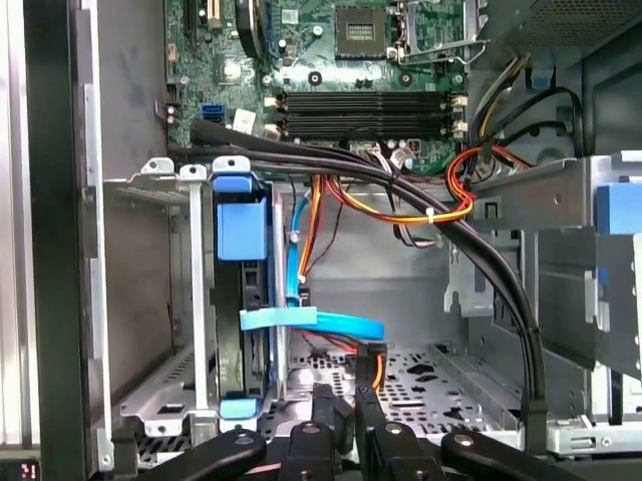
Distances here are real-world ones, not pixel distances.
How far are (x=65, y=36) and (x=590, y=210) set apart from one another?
24.6 cm

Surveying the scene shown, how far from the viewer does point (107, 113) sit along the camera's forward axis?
228 mm

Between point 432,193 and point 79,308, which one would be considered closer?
point 79,308

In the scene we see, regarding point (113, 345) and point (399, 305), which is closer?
point (113, 345)

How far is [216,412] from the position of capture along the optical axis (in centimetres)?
18.7

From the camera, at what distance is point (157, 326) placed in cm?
29.2

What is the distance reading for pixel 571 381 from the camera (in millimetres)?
202

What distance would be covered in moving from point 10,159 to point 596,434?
450mm

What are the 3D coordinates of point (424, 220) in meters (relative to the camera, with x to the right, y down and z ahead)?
(0.063, -0.015, 0.242)

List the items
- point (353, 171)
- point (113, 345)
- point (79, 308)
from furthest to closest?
1. point (353, 171)
2. point (113, 345)
3. point (79, 308)

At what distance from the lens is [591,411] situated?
18.9 centimetres

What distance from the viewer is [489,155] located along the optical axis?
0.936 feet

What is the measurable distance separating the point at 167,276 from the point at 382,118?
217 millimetres

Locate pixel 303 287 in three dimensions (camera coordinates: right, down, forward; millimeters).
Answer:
(-15, 36, 341)

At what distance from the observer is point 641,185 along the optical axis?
0.576 feet

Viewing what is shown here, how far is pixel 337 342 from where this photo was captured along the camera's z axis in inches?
9.07

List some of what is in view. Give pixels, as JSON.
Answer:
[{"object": "flat blue ribbon cable", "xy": [312, 321]}]

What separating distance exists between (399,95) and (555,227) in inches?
6.63
